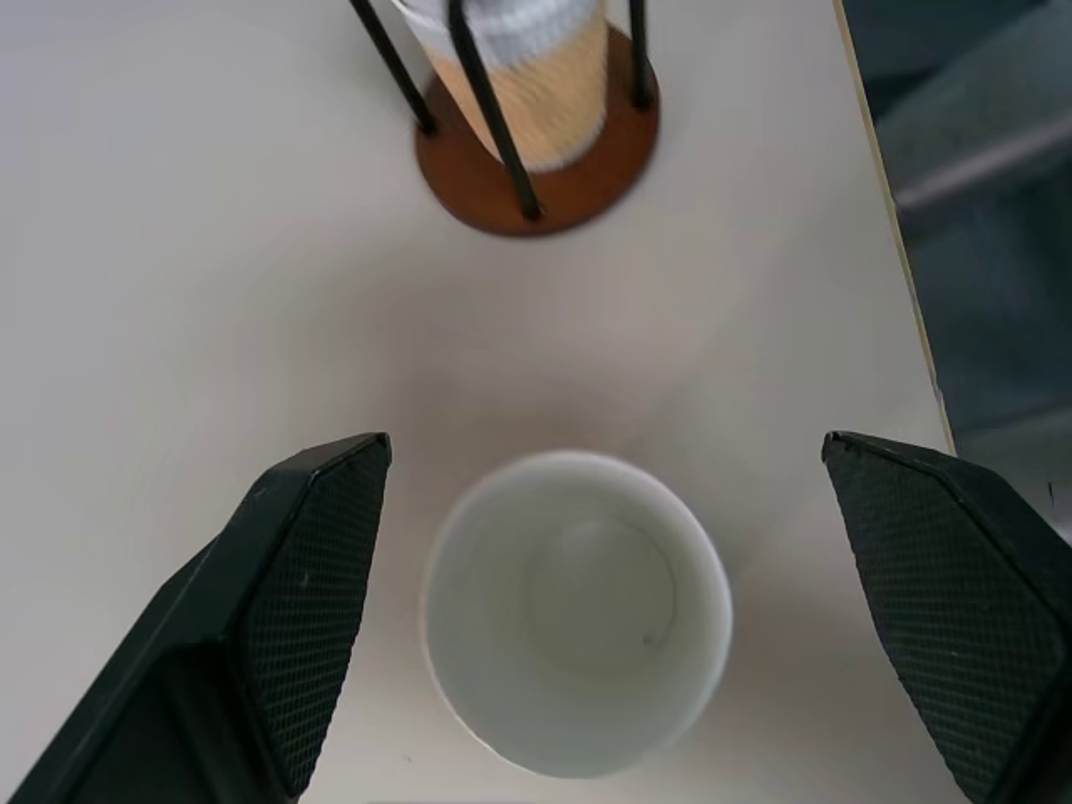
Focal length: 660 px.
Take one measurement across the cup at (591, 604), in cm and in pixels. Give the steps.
Actual size ≈ 7.2 cm
Edges: (436, 682), (710, 545)
Size in pixels = √((710 − 436)² + (682 − 545)²) = 306 px
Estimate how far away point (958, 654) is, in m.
0.072
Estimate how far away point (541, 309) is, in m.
0.256
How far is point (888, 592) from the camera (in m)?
0.087
